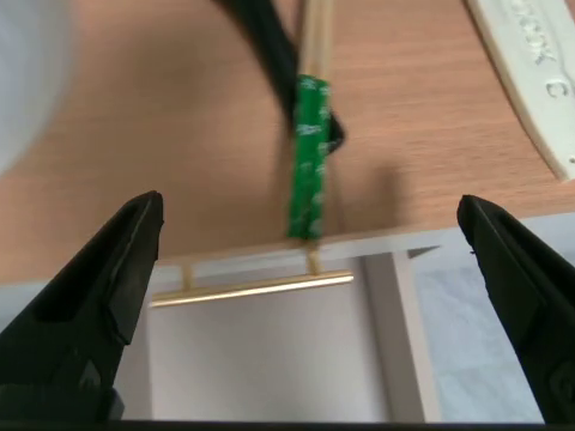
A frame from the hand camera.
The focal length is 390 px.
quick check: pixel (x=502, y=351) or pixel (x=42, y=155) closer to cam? pixel (x=42, y=155)
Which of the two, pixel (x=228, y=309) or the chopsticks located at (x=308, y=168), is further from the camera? pixel (x=228, y=309)
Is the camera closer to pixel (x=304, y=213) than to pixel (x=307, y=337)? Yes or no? yes
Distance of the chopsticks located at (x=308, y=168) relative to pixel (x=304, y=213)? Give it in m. 0.020
